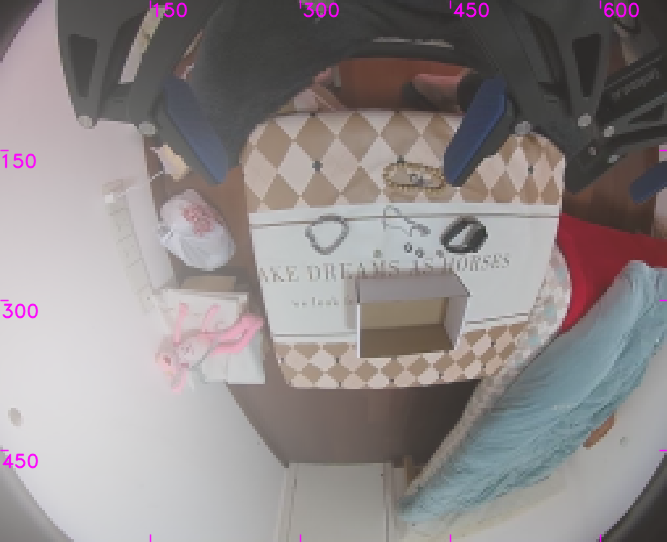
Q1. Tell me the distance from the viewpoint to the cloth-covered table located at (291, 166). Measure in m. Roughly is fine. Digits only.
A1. 0.36

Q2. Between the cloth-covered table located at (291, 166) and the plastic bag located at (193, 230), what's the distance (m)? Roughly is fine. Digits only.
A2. 0.50

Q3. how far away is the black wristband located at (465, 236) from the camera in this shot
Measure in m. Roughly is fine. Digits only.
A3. 0.39

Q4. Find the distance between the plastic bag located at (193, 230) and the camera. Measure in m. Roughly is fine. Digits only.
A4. 0.70

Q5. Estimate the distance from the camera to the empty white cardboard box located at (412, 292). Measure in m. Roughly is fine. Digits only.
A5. 0.38

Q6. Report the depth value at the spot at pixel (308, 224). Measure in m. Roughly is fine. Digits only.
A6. 0.39

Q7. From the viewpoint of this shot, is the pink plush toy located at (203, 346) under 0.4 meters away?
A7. No

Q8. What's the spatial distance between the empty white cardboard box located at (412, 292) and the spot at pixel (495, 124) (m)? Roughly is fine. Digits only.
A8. 0.34

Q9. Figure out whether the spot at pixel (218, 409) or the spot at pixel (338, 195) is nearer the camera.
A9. spot at pixel (338, 195)

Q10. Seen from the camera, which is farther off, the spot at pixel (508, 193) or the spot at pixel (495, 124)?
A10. spot at pixel (508, 193)

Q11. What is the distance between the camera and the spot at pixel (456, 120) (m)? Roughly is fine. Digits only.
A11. 0.32

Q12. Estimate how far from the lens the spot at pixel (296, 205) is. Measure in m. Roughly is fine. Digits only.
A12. 0.38

